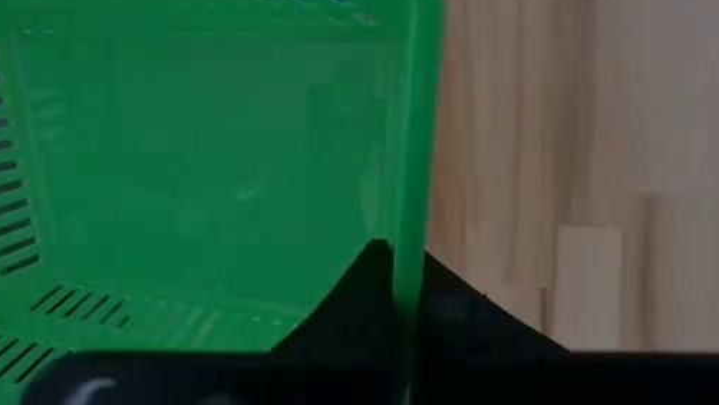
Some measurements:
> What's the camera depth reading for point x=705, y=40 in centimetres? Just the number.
29
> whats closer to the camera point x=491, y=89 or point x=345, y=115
point x=345, y=115
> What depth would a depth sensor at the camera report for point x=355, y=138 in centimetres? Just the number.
17
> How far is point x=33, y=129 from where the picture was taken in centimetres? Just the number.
20
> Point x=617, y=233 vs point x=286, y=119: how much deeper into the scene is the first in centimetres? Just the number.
15
